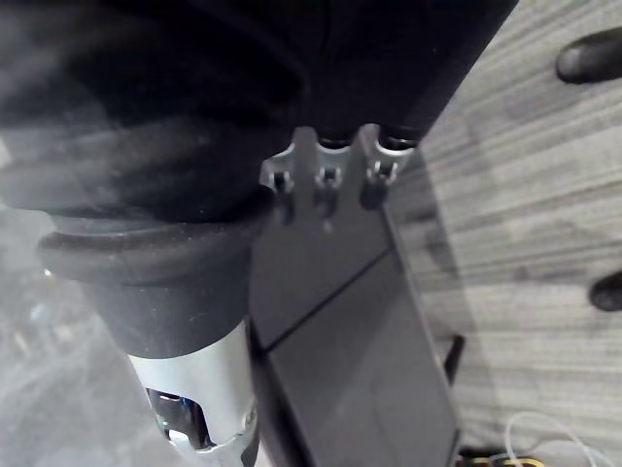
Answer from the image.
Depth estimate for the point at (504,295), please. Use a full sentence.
In this image, the depth of the point at (504,295) is roughly 620 millimeters.

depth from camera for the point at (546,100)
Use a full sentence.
The estimated depth of the point at (546,100) from the camera is 474 millimeters.

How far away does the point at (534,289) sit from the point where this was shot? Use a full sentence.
Relative to the camera, the point at (534,289) sits at a depth of 584 millimeters.

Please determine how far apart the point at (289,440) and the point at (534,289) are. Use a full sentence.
The actual distance between the point at (289,440) and the point at (534,289) is close to 579 millimeters.

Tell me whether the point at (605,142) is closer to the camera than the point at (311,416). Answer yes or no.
No

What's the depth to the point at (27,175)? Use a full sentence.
The point at (27,175) appears at a camera distance of 46 millimeters.

